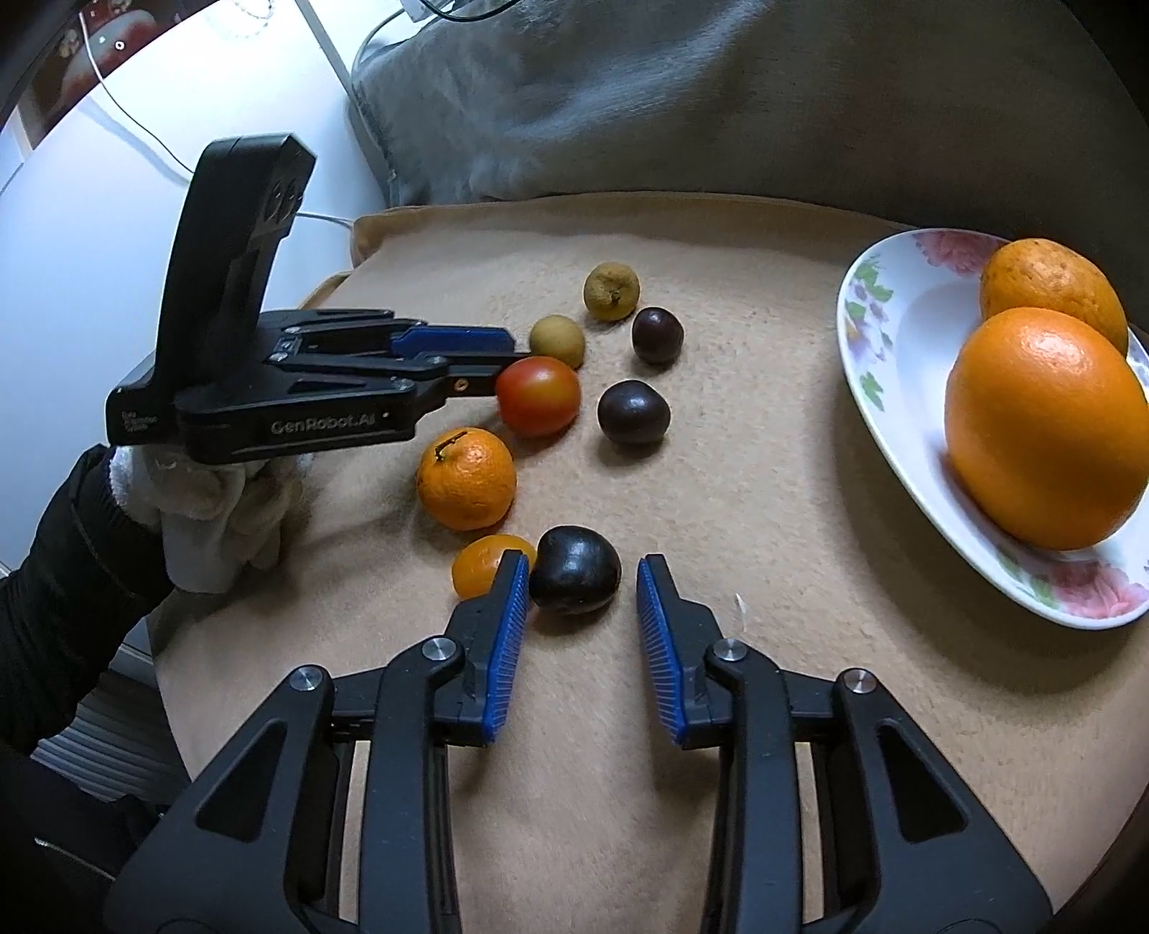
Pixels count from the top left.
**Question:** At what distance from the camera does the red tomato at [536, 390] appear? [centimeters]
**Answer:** About 16.1 cm from the camera.

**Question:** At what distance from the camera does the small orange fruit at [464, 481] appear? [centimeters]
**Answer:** About 14.3 cm from the camera.

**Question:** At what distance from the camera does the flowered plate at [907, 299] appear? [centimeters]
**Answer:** About 13.2 cm from the camera.

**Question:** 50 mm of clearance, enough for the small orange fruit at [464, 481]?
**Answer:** yes

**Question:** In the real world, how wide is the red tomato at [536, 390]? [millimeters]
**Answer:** My estimate is 31 mm.

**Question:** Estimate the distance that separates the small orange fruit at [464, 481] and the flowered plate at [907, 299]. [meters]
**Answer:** About 0.184 m, straight-line.

